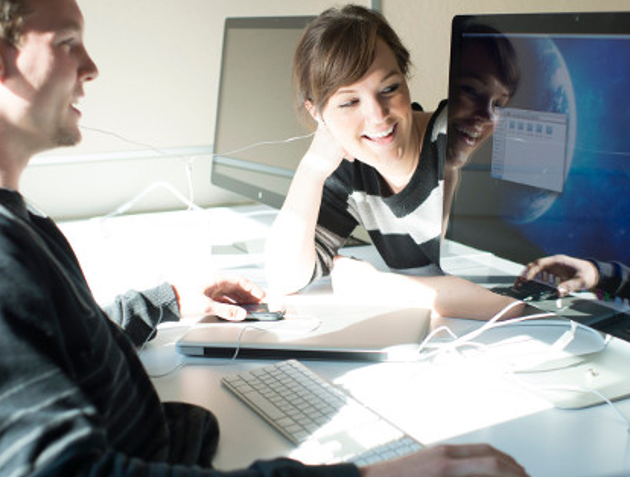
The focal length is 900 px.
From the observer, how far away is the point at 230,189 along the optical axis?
221 centimetres

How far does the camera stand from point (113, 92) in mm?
2296

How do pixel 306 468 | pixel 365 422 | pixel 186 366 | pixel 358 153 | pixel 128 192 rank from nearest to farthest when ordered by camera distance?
pixel 306 468
pixel 365 422
pixel 186 366
pixel 358 153
pixel 128 192

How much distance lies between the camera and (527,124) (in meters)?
1.25

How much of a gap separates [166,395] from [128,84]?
4.09 feet

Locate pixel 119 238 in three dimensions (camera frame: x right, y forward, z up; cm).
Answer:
(-45, 207, 0)

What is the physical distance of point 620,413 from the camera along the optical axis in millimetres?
1152

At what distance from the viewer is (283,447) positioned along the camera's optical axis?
42.6 inches

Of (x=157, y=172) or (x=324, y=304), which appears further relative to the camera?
(x=157, y=172)

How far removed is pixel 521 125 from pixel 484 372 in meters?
0.35

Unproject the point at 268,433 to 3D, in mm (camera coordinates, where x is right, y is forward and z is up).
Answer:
(-58, 1125, -243)

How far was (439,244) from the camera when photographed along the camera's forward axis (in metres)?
1.60

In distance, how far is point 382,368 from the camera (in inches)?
52.6

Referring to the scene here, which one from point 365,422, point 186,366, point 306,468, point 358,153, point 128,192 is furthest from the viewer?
point 128,192

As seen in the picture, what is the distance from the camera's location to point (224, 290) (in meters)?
1.60

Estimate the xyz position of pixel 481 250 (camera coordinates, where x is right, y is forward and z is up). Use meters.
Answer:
(0.26, 1.40, -0.02)

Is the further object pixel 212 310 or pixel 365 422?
pixel 212 310

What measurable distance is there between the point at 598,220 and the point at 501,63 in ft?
0.91

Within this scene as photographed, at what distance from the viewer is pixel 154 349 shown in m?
1.43

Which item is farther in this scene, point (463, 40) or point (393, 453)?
point (463, 40)

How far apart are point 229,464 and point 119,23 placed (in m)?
1.51

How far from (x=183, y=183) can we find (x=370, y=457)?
1.52 m

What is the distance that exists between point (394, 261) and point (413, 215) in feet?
0.45
